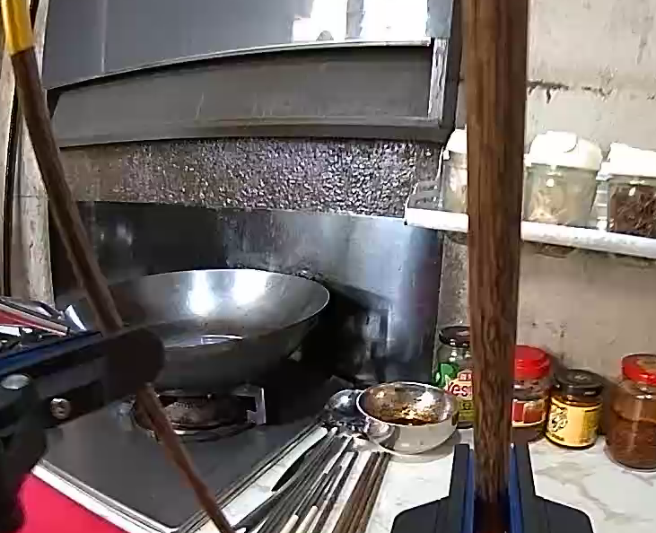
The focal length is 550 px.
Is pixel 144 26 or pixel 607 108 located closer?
pixel 607 108

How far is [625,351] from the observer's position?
63.2 cm

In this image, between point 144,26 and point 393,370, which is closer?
point 393,370

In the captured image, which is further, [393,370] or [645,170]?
[393,370]

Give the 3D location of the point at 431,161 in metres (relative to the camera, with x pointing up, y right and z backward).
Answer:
(0.143, 0.134, -0.727)

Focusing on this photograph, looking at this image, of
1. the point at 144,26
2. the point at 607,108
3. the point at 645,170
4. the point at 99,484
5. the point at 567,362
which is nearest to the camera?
the point at 645,170

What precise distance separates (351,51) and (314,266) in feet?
1.048

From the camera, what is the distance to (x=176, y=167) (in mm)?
956

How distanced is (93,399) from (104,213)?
3.391 ft

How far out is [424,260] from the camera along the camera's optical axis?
752 mm

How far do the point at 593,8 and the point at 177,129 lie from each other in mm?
647

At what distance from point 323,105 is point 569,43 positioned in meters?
0.339

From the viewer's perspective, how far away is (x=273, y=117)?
0.798m

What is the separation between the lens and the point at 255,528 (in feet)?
1.644

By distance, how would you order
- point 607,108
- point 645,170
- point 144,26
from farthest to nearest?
point 144,26
point 607,108
point 645,170

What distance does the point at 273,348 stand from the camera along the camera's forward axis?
61.7 cm

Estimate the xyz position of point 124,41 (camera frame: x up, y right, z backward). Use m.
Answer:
(0.406, -0.396, -0.911)

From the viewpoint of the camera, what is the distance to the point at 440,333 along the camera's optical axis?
71.5 cm

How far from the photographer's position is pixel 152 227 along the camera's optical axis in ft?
3.303

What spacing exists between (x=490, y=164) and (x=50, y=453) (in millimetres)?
707

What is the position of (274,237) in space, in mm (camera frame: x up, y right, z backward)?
(46, -86, -869)

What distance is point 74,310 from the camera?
0.679 meters

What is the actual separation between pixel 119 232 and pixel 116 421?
46.9cm
